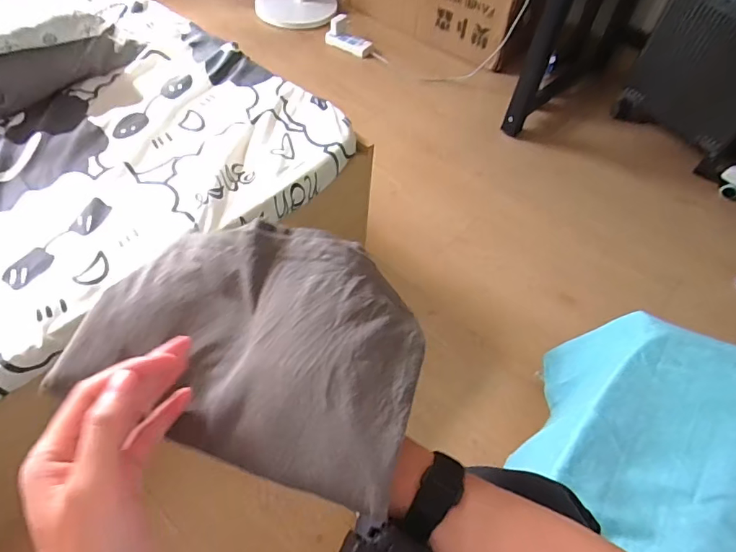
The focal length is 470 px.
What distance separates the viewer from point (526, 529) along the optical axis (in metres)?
0.289

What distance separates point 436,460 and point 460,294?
783 mm

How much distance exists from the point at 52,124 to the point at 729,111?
1.499 m

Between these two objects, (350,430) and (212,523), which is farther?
(212,523)

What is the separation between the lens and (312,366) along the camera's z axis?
1.032 ft

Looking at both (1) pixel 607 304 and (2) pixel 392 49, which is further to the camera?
(2) pixel 392 49

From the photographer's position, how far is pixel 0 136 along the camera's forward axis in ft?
2.642

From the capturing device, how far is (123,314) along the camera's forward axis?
13.94 inches

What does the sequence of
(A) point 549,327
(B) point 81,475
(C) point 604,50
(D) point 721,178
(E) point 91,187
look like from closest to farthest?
(B) point 81,475 → (E) point 91,187 → (A) point 549,327 → (D) point 721,178 → (C) point 604,50

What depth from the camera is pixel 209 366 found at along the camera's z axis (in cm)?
34.7

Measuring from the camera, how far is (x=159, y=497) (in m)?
0.782

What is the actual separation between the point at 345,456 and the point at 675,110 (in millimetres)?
1453

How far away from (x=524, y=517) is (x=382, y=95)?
138.6 cm

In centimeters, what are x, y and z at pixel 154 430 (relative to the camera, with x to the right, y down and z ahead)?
(-14.8, 10.8, 32.6)

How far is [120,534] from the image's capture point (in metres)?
0.238

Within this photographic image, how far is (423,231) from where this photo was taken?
118.2 cm

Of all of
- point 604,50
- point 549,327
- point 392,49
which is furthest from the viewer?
point 392,49

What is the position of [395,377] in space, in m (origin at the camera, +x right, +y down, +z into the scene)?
(0.019, 0.068, 0.317)

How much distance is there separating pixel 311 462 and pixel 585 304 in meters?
0.917

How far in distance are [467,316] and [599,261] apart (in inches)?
13.54

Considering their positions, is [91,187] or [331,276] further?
[91,187]

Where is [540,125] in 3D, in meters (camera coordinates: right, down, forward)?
(0.541, -0.467, 1.476)

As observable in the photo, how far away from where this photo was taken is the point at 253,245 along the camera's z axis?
0.376m
